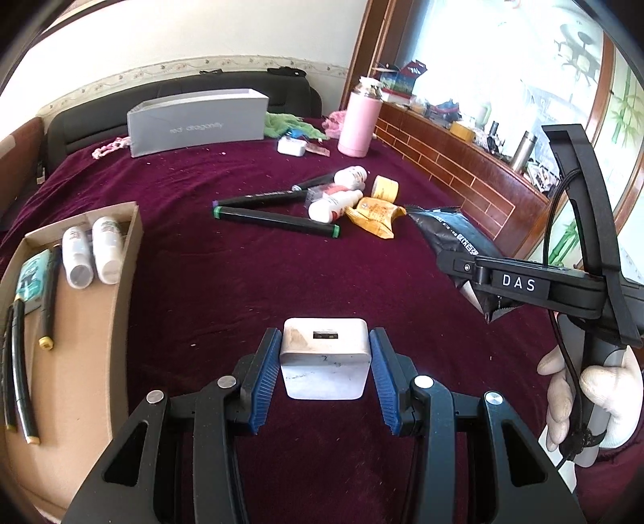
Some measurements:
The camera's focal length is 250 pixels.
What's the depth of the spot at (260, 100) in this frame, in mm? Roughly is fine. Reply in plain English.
From the viewpoint of this photo, the spot at (260, 100) is 382 mm away.
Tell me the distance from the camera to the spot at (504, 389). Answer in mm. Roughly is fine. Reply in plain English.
The z-distance from the camera to the spot at (504, 389) is 176 mm.
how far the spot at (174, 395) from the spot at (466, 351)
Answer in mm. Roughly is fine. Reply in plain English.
The spot at (174, 395) and the spot at (466, 351) are 252 mm apart.
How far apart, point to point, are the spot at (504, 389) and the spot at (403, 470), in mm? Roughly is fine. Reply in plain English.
The spot at (403, 470) lies at a distance from the spot at (504, 389) of about 139 mm.
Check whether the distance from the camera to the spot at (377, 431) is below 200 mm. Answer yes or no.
yes
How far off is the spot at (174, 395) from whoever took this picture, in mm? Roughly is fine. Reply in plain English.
The camera is separated from the spot at (174, 395) by 130 mm.
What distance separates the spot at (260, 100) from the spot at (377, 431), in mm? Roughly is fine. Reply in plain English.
The Euclidean distance from the spot at (260, 100) to the spot at (377, 431) measures 528 mm.
